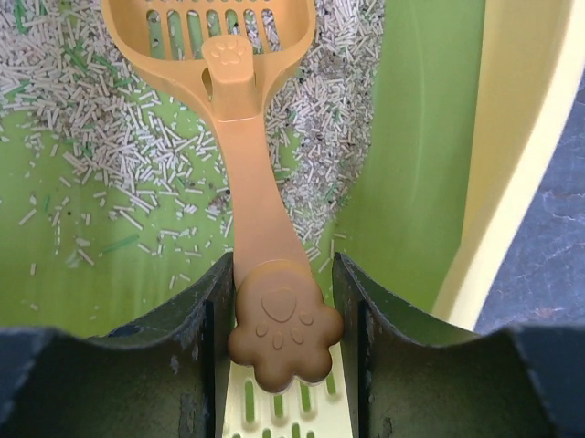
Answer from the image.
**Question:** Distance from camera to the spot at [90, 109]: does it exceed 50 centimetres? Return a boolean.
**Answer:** False

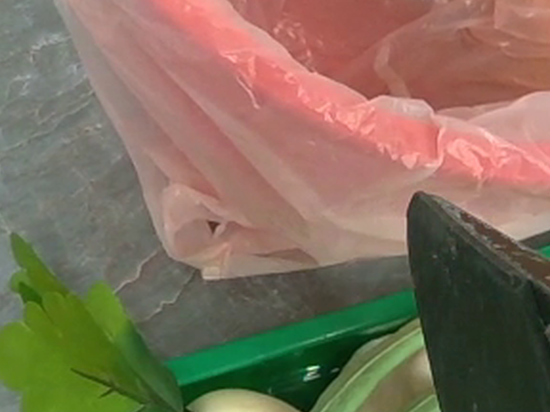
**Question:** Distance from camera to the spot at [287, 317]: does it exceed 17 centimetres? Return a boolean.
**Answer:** True

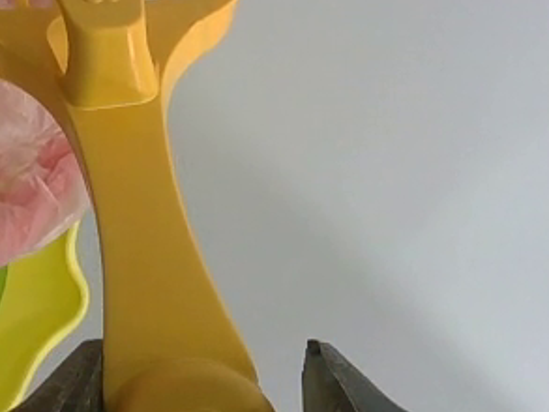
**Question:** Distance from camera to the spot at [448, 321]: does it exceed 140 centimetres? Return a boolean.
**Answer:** False

